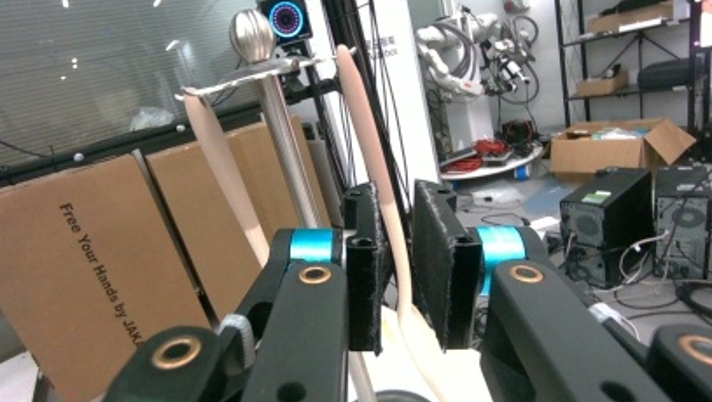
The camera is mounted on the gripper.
[request] Can you tell how far the surface at x=9, y=112 is from the camera? I need it in m. Number only.
[reply] 1.90
[request] Of the surface at x=532, y=107 and the surface at x=616, y=212, which sits deeper in the scene?
[reply] surface at x=532, y=107
[request] What distance is the surface at x=53, y=303 from the camera at? I need it in m. Number only.
[reply] 1.51
